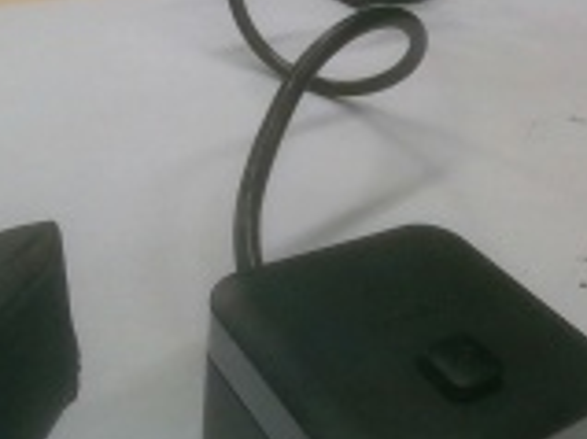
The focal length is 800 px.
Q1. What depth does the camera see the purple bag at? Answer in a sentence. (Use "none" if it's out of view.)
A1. none

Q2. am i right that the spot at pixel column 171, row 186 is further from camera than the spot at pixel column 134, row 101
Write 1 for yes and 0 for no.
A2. 0

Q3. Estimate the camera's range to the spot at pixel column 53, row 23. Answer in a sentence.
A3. From the lens, the spot at pixel column 53, row 23 is about 15.6 inches away.

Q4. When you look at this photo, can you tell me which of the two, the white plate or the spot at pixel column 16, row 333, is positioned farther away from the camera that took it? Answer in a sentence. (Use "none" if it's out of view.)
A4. none

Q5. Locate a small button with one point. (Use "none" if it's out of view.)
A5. column 459, row 367

